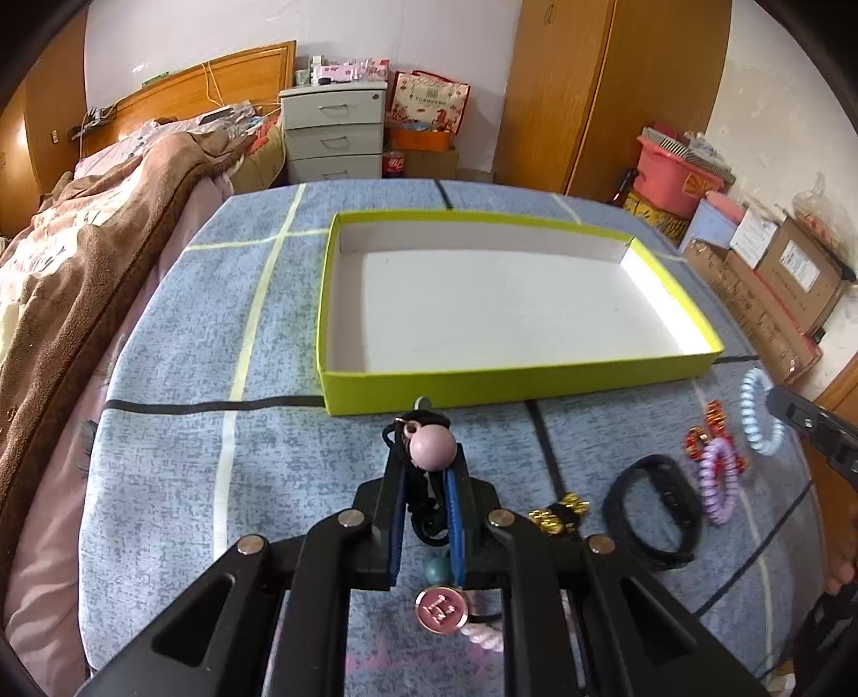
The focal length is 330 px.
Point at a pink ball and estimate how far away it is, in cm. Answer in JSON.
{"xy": [433, 444], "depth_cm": 10.0}
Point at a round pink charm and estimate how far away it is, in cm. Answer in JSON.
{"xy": [442, 608], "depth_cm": 9.8}
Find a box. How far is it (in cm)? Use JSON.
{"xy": [460, 308], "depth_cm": 20.8}
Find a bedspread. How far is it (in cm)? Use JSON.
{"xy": [189, 473], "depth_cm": 12.2}
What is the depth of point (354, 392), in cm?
13.8
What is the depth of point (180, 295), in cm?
19.5
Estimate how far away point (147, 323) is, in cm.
17.5
